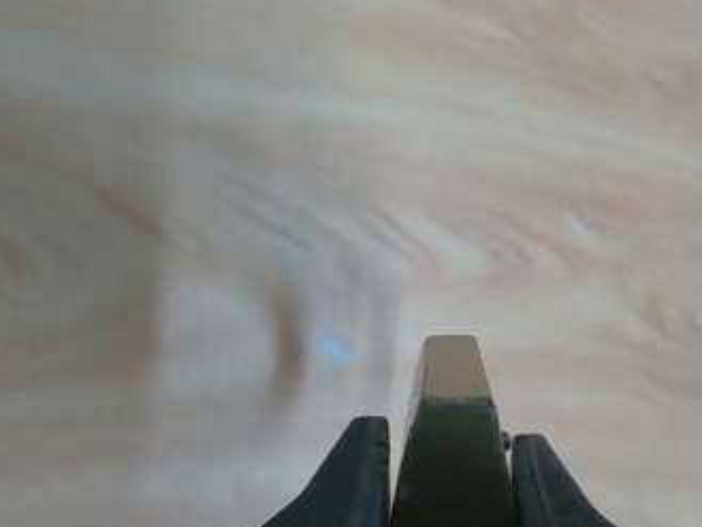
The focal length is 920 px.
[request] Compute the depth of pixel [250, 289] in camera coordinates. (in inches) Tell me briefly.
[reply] The distance from the camera to pixel [250, 289] is 9.1 in.
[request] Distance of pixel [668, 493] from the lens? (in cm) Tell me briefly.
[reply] Looking through the camera, pixel [668, 493] is about 30.0 cm away.
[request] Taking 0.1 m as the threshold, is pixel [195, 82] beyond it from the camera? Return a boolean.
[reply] true
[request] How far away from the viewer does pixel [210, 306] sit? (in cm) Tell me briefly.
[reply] Pixel [210, 306] appears at a camera distance of 22.7 cm.
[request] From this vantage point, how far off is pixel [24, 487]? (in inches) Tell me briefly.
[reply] The estimated depth of pixel [24, 487] from the camera is 8.4 in.
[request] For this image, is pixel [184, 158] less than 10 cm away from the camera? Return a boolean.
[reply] false
